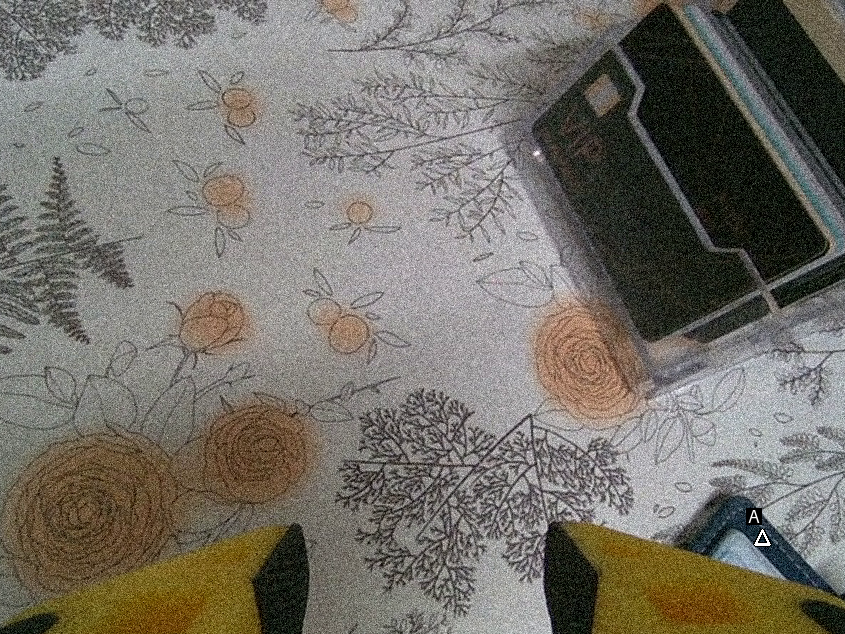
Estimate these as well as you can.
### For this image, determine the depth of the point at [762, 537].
~160 mm

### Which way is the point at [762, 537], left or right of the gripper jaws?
right

